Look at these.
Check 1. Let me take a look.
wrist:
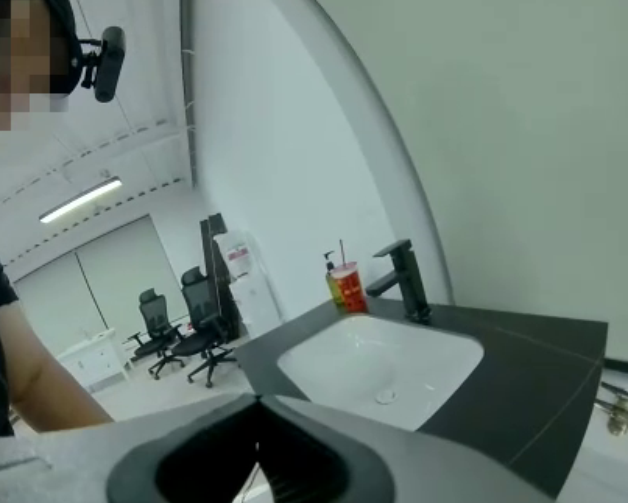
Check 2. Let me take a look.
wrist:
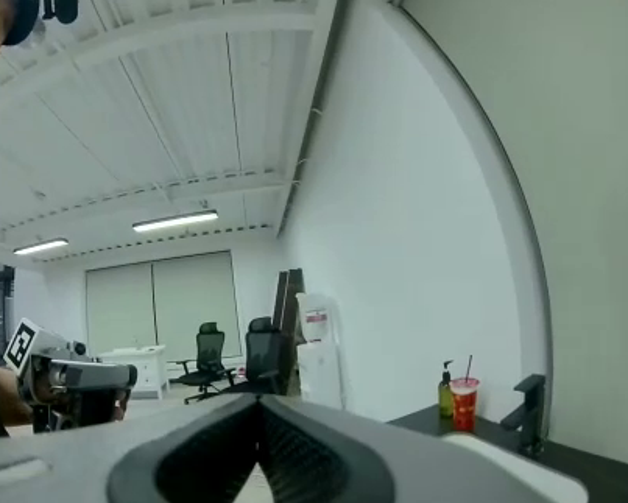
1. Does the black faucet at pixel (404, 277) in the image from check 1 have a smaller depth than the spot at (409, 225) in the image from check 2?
yes
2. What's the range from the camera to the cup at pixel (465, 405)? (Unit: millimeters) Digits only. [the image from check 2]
558
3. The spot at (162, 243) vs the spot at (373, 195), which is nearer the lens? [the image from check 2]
spot at (373, 195)
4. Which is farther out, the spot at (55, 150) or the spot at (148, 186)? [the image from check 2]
spot at (148, 186)
